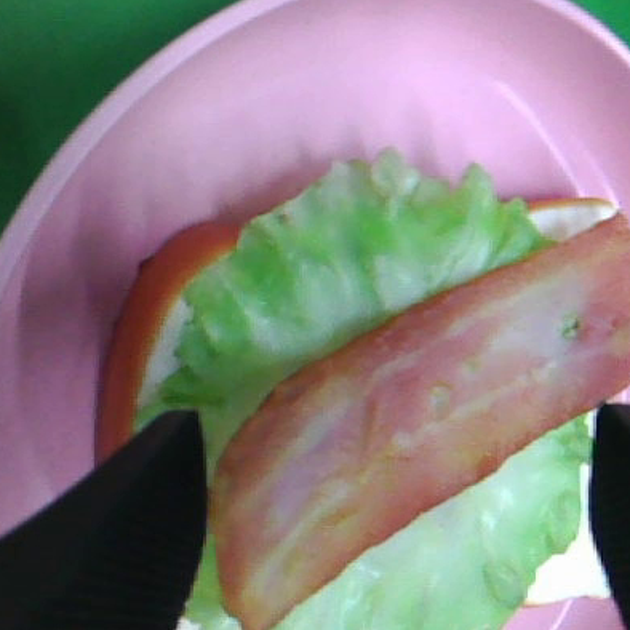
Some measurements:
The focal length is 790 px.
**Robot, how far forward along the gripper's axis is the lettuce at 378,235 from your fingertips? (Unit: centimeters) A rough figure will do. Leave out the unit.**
5

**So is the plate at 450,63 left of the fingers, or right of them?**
right

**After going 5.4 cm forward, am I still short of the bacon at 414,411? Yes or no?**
no

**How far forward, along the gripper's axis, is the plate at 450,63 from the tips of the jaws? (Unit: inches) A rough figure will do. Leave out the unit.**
4

